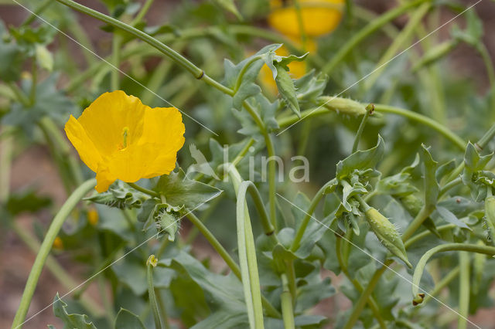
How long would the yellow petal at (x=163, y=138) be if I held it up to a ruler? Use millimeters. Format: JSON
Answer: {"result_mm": 38}
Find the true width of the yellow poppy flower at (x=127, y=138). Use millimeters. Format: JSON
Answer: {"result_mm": 65}
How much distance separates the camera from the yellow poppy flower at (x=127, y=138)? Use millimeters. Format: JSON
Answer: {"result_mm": 503}
